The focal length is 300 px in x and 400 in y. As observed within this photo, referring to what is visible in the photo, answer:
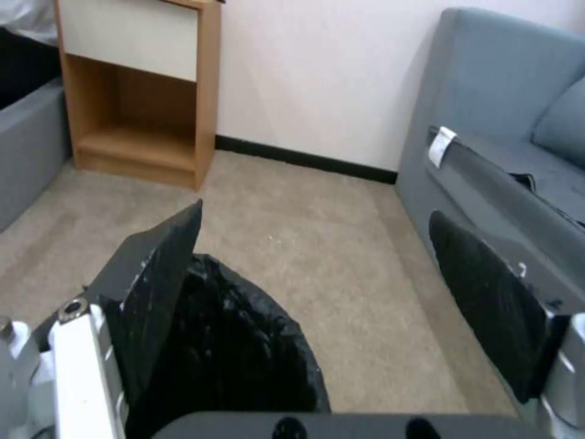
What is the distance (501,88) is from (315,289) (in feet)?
2.965

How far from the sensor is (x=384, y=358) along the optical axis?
67.3 cm

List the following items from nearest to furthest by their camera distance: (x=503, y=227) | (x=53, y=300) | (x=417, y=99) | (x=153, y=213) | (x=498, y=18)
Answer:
(x=53, y=300)
(x=503, y=227)
(x=153, y=213)
(x=498, y=18)
(x=417, y=99)

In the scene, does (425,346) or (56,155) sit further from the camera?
(56,155)

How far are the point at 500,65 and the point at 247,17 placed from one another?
3.072 feet

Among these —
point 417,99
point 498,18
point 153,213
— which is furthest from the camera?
point 417,99

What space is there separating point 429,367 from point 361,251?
0.346m

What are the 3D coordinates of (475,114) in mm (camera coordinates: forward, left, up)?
(1099, -686, 291)

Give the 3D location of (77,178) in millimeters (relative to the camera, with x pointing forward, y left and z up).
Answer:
(929, 674, 95)

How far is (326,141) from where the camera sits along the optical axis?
1311 millimetres

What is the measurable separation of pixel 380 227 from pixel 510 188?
1.490 feet

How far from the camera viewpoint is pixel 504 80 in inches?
41.96

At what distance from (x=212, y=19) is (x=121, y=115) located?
50.4cm

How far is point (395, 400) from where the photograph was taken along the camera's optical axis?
1.977 feet

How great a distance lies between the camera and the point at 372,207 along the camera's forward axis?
1193mm

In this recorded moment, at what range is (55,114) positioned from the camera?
885 mm

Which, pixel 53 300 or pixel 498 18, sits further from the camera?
pixel 498 18

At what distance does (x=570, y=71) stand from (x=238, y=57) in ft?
3.971

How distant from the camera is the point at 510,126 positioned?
1.102 meters

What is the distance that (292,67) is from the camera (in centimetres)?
119.7

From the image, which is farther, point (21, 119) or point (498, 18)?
point (498, 18)

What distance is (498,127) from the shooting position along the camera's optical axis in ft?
3.627

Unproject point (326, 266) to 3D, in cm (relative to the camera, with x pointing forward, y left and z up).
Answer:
(87.1, -10.3, -10.3)
